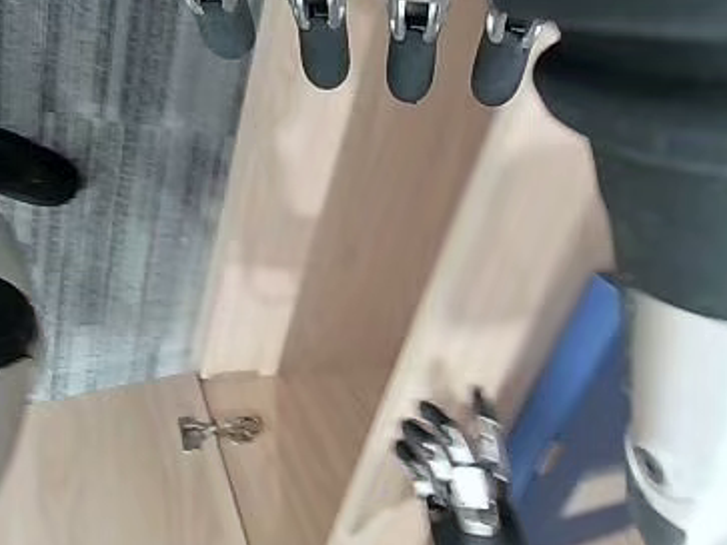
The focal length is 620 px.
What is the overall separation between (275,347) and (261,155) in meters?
0.284

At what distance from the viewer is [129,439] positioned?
0.771 meters

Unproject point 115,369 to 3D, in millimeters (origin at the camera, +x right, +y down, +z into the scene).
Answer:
(-333, 129, 861)

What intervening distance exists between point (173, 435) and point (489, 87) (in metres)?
0.709

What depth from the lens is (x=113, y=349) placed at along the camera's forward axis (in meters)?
0.860

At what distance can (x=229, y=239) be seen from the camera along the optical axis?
762mm

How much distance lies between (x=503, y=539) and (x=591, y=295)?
7.02 inches

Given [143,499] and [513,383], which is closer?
[513,383]

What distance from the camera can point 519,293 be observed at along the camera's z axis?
43.8cm

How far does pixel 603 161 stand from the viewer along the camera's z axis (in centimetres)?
6.4

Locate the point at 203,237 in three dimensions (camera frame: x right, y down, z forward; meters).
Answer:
(-0.209, -0.048, 0.830)

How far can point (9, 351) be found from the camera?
41.1cm

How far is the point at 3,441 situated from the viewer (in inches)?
14.96

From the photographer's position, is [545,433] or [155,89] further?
[155,89]

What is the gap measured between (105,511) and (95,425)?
0.129 metres

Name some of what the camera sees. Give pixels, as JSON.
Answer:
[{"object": "shelf", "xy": [373, 329]}]

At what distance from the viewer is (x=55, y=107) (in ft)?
2.222

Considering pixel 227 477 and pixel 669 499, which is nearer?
pixel 669 499
